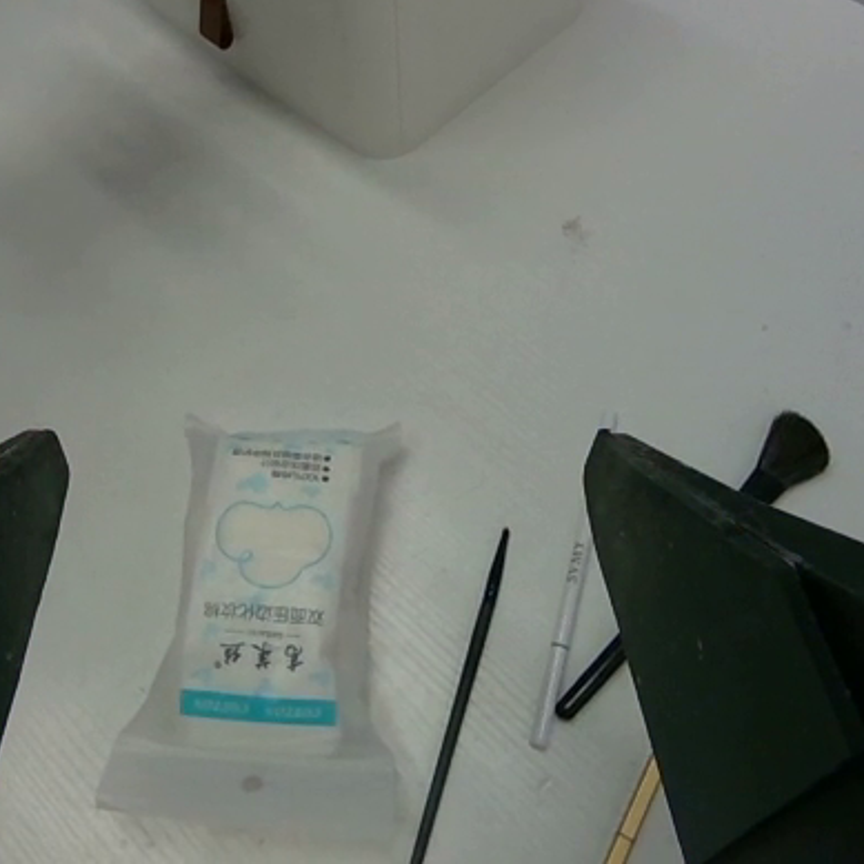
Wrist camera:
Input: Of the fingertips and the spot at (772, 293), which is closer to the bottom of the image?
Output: the fingertips
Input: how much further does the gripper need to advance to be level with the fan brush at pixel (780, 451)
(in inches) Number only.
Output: 5
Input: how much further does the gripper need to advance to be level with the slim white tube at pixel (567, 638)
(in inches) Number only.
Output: 2
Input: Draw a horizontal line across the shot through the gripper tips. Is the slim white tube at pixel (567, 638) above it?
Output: no
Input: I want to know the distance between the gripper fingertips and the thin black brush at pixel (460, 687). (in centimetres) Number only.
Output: 25
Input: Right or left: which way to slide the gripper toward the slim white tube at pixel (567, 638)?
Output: right
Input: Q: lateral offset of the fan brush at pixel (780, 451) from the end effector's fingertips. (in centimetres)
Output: 21 to the right
